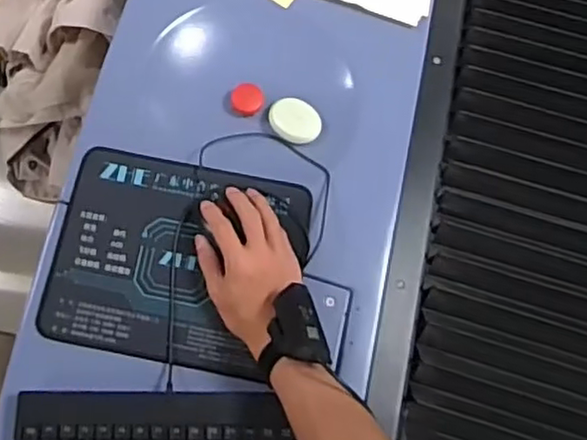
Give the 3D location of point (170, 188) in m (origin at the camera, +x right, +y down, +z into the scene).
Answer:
(-0.136, -0.035, 0.697)

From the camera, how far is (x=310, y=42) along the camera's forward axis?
782mm

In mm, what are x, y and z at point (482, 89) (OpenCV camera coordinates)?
(222, -161, 814)

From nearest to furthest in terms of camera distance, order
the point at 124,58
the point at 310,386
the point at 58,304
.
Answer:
the point at 310,386 < the point at 58,304 < the point at 124,58

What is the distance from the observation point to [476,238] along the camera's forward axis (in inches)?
30.11

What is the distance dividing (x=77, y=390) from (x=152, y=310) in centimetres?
10.3

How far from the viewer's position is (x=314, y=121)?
2.482 ft

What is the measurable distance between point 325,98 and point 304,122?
4.1 cm

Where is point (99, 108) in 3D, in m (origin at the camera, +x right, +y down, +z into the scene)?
(-0.222, -0.127, 0.709)

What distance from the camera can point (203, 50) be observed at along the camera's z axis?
749mm

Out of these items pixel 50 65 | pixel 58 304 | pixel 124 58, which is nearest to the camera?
pixel 58 304

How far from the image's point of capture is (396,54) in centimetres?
78.8

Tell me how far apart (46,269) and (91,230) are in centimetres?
6.0

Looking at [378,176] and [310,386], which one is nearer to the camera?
[310,386]

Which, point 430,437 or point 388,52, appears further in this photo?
point 388,52

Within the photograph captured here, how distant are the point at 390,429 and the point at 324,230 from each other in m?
0.197

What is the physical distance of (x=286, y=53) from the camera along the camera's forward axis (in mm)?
774

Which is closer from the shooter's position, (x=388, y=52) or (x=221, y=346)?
(x=221, y=346)

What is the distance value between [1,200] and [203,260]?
0.470 meters

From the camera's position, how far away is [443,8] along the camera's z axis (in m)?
0.829

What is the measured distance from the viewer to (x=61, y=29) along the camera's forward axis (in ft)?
2.928

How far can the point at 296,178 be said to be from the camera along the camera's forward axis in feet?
2.394

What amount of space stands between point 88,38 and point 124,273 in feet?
1.354
